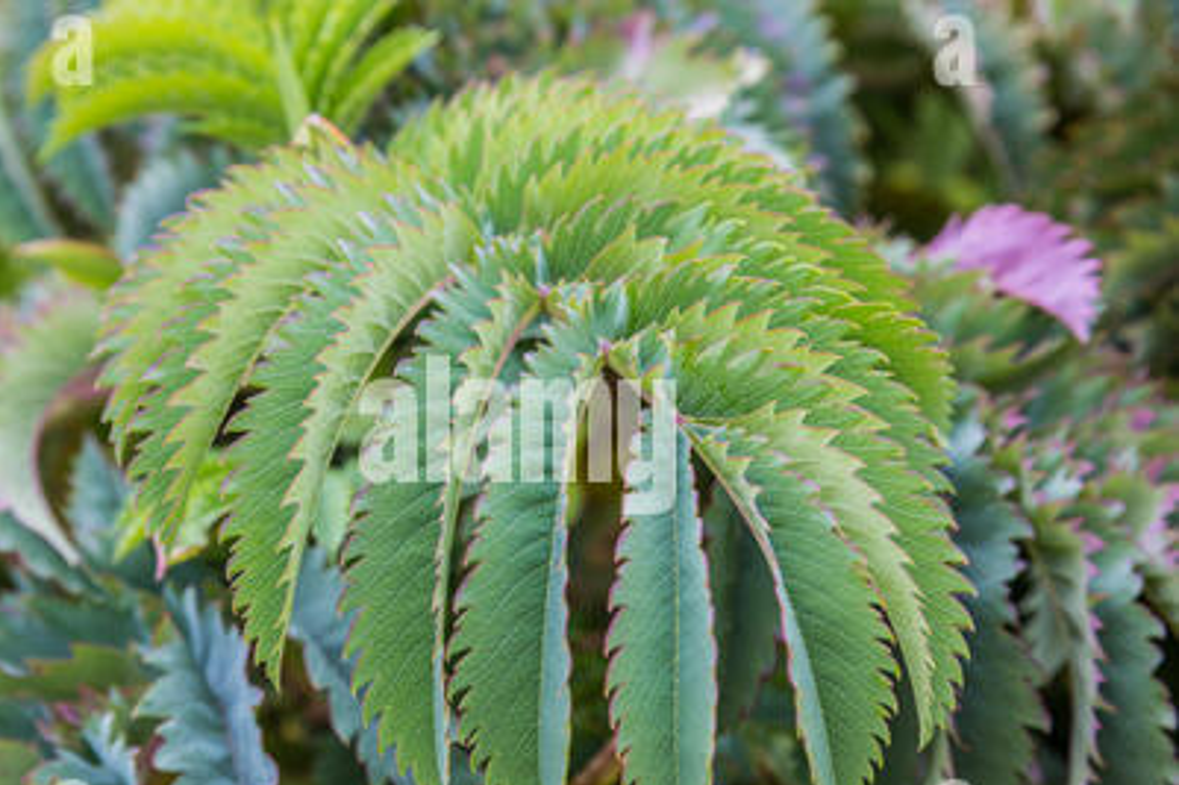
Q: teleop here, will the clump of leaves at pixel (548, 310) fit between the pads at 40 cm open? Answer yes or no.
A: yes
